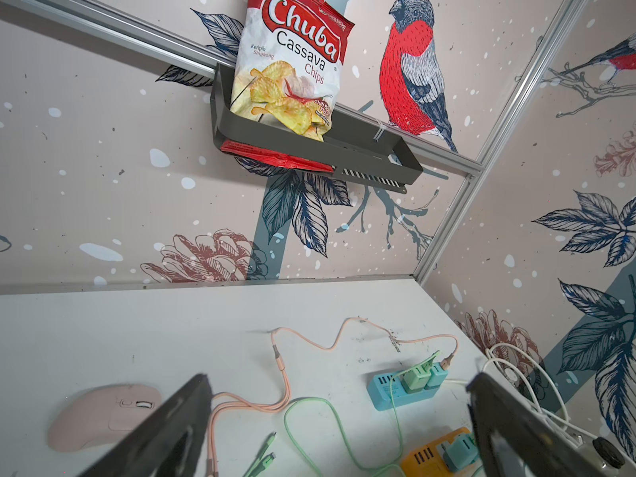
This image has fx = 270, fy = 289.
The distance from the camera to the spot at (161, 282) comes out to 614mm.
Going straight from the spot at (65, 170) to the pink mouse near (98, 416) covers 347mm.
Taking depth into account, the spot at (52, 135) and the spot at (41, 306) are 254mm apart.
The real-world distance between the spot at (161, 282) and the spot at (617, 372) is approximately 1023mm.
The spot at (41, 306) is at a depth of 469mm.
